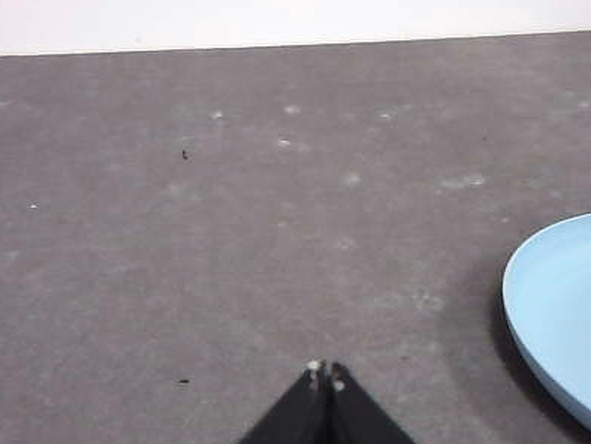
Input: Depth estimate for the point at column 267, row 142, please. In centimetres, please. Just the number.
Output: 54.0
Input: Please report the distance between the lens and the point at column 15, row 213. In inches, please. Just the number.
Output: 17.4
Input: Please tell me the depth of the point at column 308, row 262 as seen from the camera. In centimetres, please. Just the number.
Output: 39.0
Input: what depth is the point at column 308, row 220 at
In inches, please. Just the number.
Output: 17.0
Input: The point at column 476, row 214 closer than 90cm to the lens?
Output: yes
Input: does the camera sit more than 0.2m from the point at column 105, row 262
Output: yes
